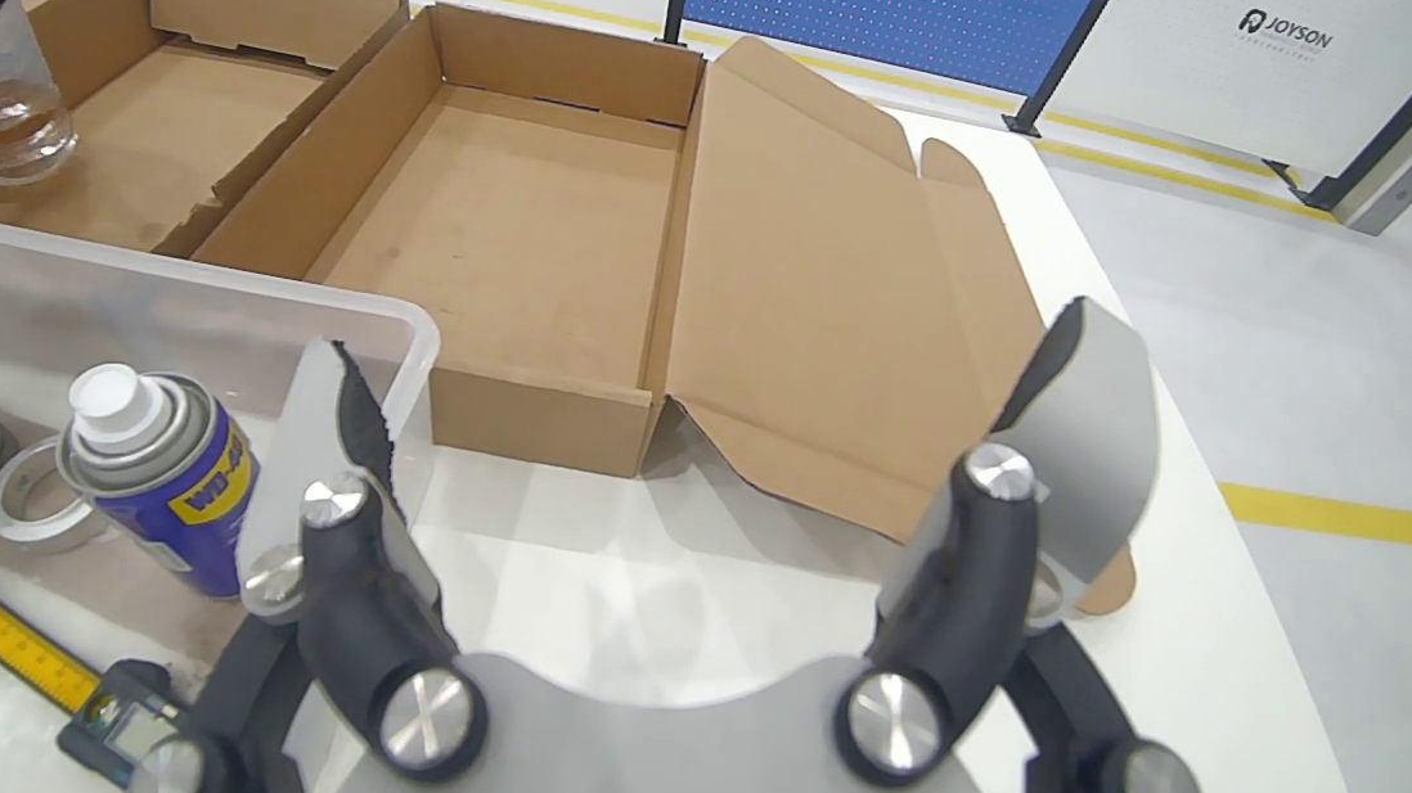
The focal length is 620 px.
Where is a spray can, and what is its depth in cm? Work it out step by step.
Pixel: (151, 447)
Endpoints: (122, 526), (223, 408)
Span in the image = √((223 − 122)² + (526 − 408)²) = 155 px
Physical span ≈ 4.5 cm
Distance from the camera = focal length × physical span ÷ span in the image = 620 × 4.5 ÷ 155 = 18.0 cm
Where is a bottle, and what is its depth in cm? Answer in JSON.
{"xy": [8, 85], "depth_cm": 31.0}
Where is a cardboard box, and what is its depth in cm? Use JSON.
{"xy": [614, 226], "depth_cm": 41.4}
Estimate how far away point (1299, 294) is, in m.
1.917
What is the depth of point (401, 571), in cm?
7.8
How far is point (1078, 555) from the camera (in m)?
0.080
